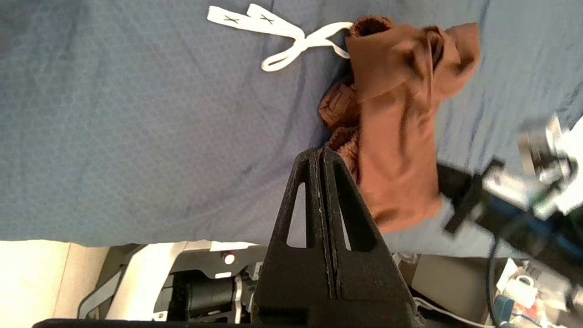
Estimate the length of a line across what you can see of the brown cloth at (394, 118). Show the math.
Physical span ≈ 12.9 cm
Edges: (323, 99), (434, 129)
Span in pixels = √((434 − 323)² + (129 − 99)²) = 115 px
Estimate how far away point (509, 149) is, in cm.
70.7
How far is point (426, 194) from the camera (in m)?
0.364
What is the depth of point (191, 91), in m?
0.263
